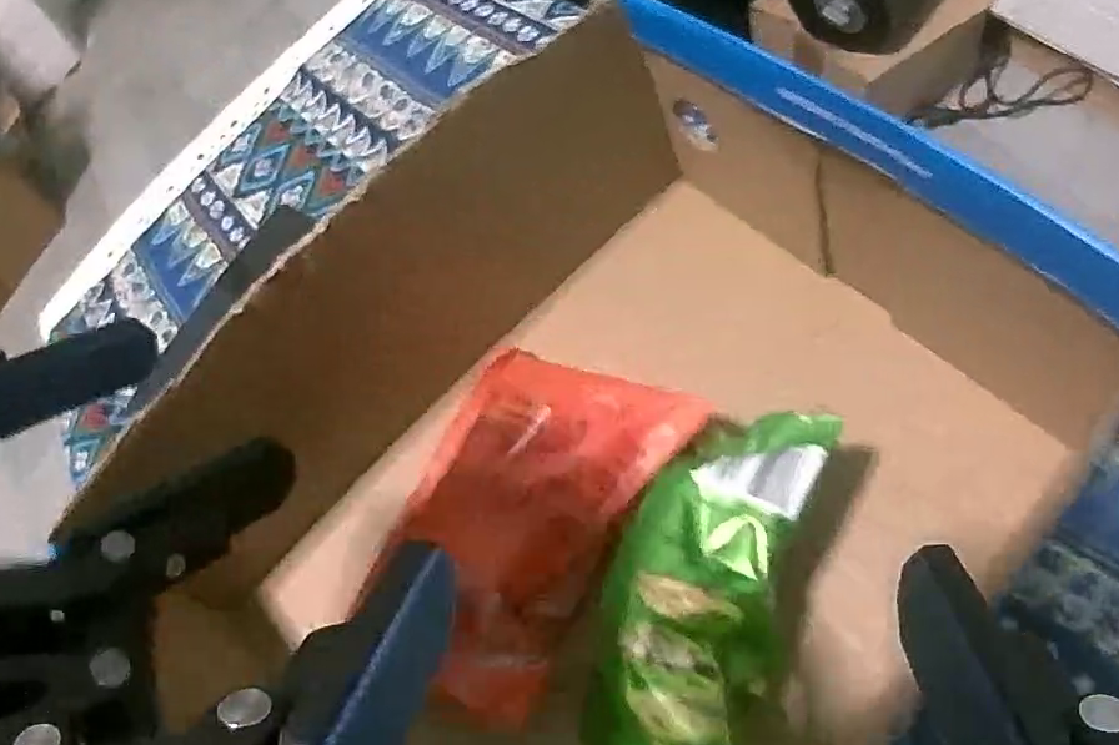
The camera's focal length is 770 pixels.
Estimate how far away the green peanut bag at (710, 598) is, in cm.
23.6
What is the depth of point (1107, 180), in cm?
73.4
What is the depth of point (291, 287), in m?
0.242
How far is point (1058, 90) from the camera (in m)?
0.786
